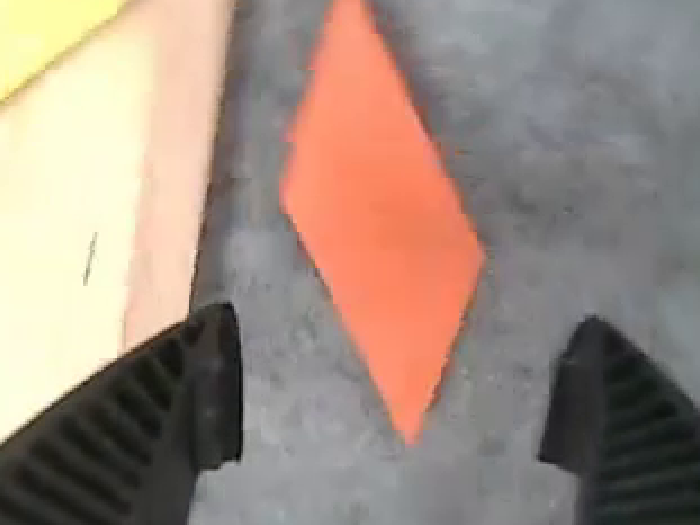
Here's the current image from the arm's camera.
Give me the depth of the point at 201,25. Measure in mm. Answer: approx. 154 mm
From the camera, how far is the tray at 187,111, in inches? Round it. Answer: approx. 6 in
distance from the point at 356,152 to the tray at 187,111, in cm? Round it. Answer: approx. 3 cm
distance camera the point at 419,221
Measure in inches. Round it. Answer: approx. 7 in
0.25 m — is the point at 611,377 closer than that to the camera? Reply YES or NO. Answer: YES
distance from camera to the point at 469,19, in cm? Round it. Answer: approx. 17 cm
